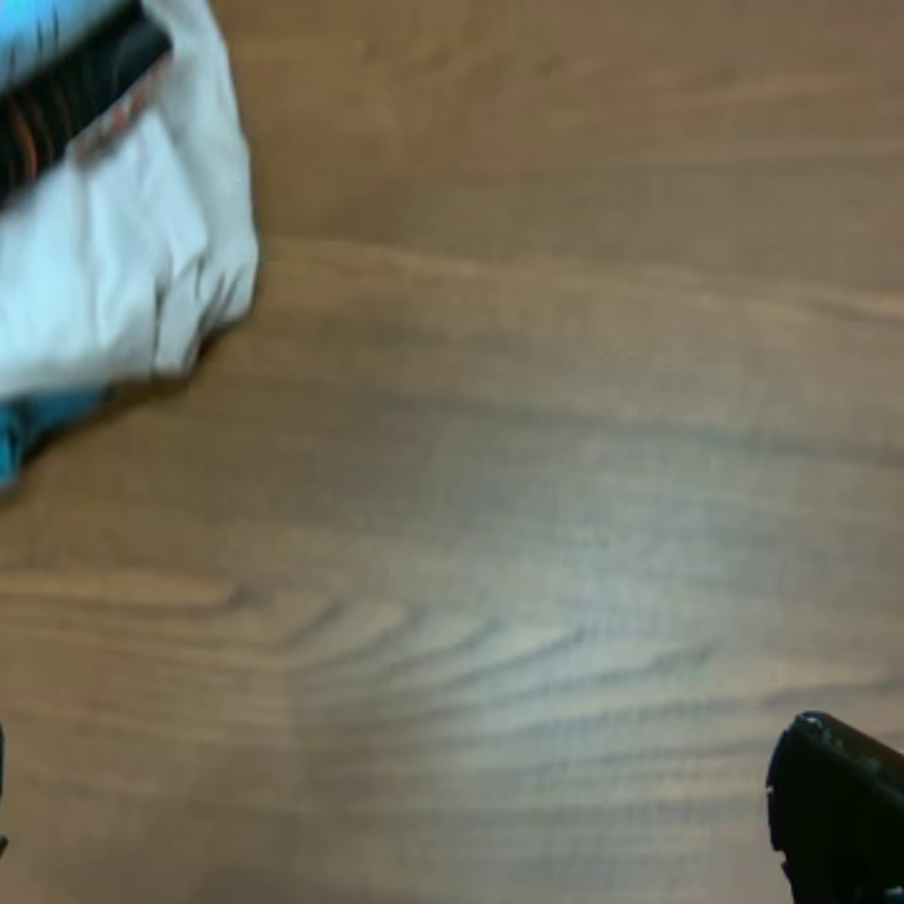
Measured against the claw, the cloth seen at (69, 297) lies left.
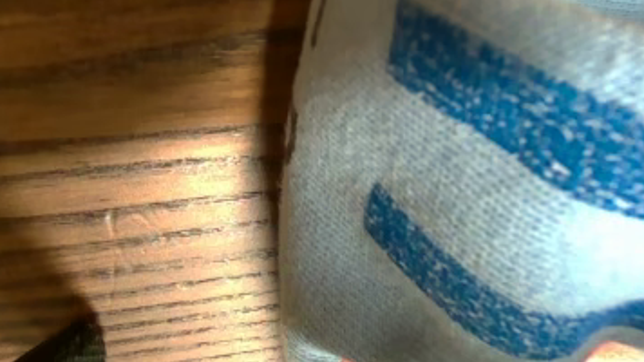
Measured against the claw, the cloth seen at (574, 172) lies right.
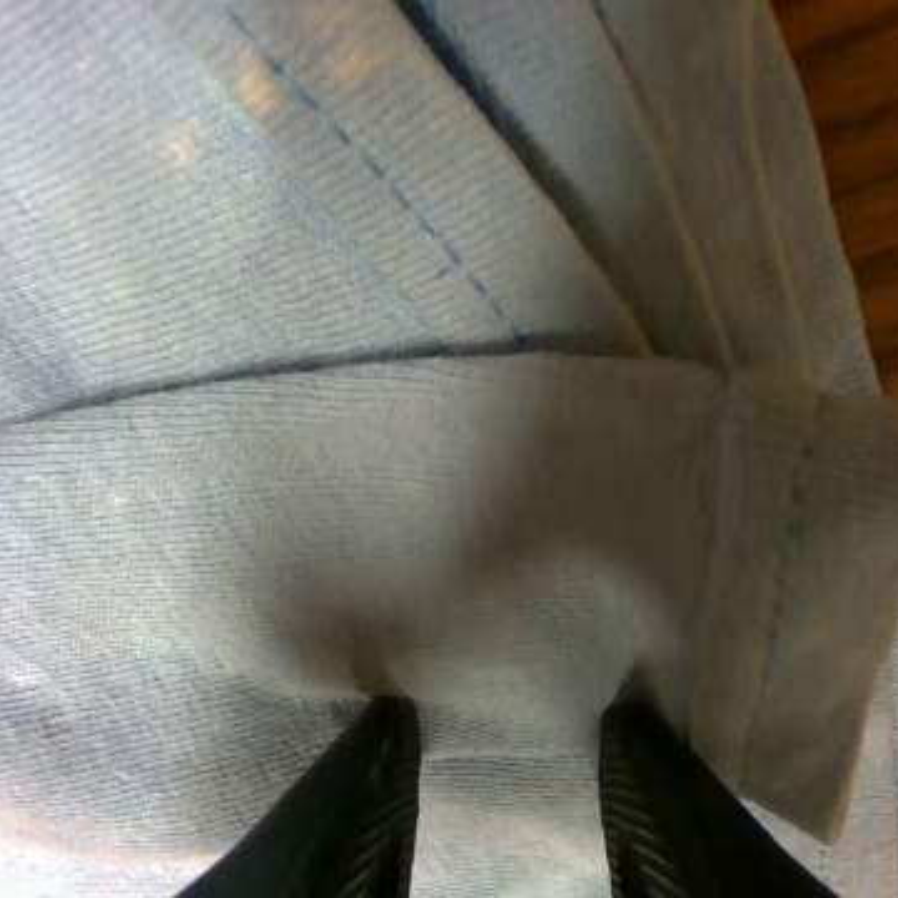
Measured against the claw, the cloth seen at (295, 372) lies left.
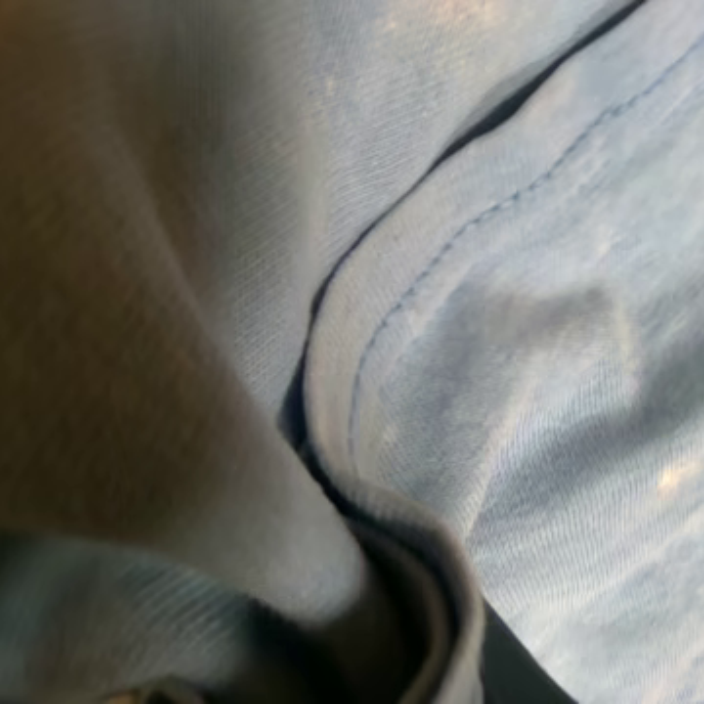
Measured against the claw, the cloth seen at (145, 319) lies left.
